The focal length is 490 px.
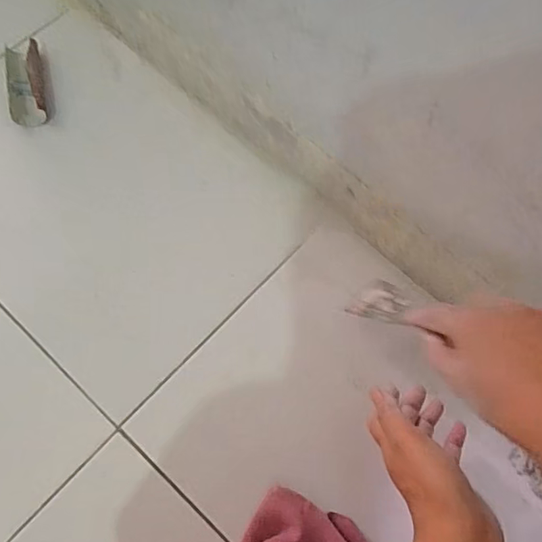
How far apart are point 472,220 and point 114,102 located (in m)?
0.401

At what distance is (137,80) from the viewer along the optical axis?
56.3 centimetres

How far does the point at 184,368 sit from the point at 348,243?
20.2cm

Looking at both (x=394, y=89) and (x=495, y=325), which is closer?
(x=495, y=325)

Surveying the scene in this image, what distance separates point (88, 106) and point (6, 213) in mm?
147

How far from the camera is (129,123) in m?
0.552

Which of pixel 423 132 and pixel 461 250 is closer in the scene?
pixel 423 132

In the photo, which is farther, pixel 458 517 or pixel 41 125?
pixel 41 125

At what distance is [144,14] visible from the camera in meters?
0.508

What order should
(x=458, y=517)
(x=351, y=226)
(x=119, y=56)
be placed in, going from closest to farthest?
1. (x=458, y=517)
2. (x=351, y=226)
3. (x=119, y=56)

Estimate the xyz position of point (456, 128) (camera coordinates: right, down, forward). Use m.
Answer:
(0.116, -0.089, 0.317)

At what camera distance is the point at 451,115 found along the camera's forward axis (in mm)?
313

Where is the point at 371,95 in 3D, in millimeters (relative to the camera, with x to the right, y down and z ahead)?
(69, -121, 350)

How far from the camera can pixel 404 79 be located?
0.321 m

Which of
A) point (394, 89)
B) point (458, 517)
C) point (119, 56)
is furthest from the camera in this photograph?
point (119, 56)

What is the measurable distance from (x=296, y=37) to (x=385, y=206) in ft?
0.514

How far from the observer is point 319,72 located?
376 mm

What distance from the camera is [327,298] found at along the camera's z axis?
0.481 metres

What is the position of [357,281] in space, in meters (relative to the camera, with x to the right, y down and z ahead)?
(0.085, 0.011, 0.486)

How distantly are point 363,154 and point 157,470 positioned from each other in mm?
319

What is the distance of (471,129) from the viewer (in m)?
0.309

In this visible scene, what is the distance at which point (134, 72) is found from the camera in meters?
0.566
